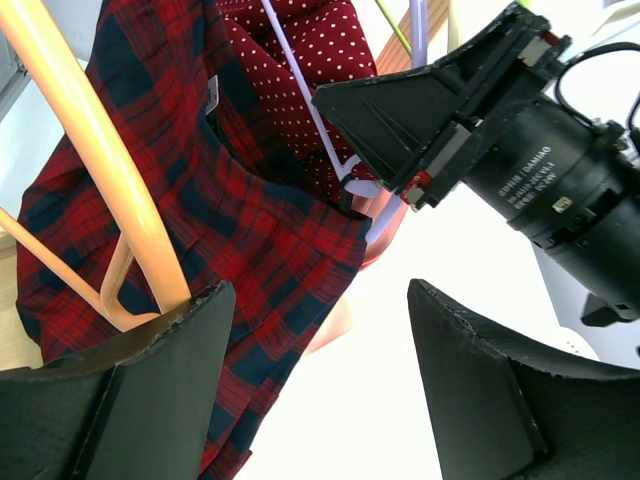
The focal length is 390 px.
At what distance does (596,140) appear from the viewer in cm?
16.8

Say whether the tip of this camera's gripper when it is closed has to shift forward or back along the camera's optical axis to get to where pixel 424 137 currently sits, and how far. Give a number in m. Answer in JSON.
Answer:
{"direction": "forward", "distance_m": 0.044}

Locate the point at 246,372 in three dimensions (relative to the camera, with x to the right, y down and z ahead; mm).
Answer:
(-71, 119, 359)

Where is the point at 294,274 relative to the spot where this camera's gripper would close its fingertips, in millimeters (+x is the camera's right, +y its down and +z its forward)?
(-23, 8, 178)

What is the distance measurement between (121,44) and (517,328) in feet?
2.742

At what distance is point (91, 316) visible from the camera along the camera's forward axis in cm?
41.7

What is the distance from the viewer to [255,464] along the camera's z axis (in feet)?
1.554

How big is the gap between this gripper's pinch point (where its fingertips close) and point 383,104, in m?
0.110

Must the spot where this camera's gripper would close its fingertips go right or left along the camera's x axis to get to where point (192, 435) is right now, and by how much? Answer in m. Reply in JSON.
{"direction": "left", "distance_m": 0.034}

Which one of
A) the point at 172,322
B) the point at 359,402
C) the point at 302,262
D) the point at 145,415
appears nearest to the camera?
the point at 145,415

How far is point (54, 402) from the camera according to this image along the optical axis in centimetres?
5.4

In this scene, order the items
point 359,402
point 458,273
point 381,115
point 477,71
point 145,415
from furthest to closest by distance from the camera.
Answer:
point 458,273, point 359,402, point 381,115, point 477,71, point 145,415

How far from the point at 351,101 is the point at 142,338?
17.0cm

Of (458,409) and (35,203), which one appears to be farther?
(35,203)

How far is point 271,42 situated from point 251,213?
6.16 inches

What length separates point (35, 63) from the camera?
0.089 metres

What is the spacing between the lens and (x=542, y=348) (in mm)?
83

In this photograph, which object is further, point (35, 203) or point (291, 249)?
point (35, 203)

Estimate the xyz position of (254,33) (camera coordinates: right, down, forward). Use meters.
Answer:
(-0.063, -0.191, 0.353)

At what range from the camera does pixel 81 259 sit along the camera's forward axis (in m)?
0.403

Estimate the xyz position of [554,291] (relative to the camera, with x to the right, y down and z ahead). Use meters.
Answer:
(0.594, 0.123, 0.997)

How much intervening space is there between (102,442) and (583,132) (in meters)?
0.202

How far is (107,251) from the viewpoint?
0.399 metres

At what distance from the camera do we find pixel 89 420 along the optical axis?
6.1cm

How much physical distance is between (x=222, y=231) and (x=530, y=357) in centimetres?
30.4

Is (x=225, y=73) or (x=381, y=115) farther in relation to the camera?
(x=225, y=73)

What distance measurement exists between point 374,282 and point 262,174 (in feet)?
1.310
